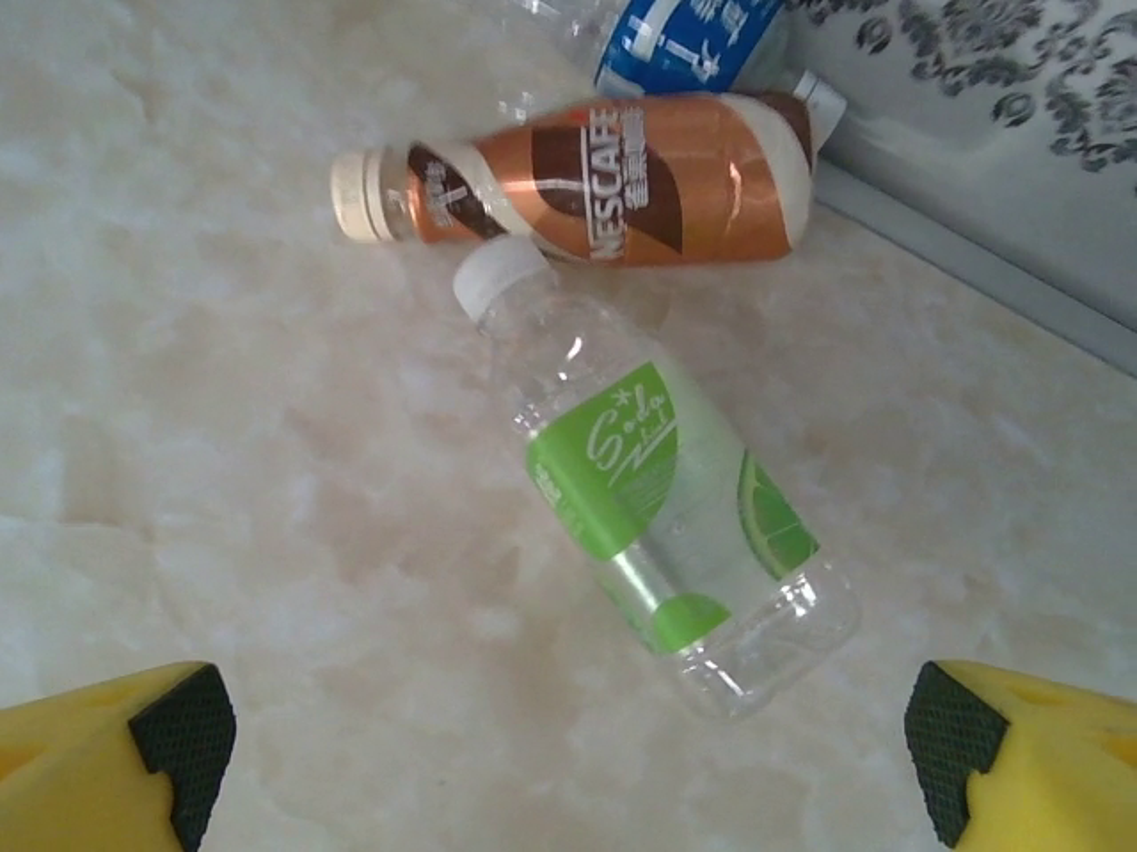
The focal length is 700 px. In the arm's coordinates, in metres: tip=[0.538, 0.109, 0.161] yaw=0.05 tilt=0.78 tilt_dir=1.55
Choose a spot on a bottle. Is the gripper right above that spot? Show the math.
Bottle: at (707, 563)
Going straight down, the gripper lands at: (539, 679)
Offset right in the image ~ 0.044 m
Offset up in the image ~ 0.030 m
Image right, in the arm's axes = (cos(yaw), sin(yaw)) = (cos(0.05), sin(0.05)) = (0.999, 0.050)
Image up, in the arm's axes = (-sin(yaw), cos(yaw)) = (-0.050, 0.999)
Move = offset right * image right + offset up * image up = 0.044 * (0.999, 0.050) + 0.030 * (-0.050, 0.999) = (0.042, 0.032) m
Goal = tip + move = (0.538, 0.109) + (0.042, 0.032) = (0.580, 0.141) m
Distance to move = sqrt(0.042**2 + 0.032**2) = 0.053 m
Lined up (within 0.02 m)? 0.053 >= 0.02, so no
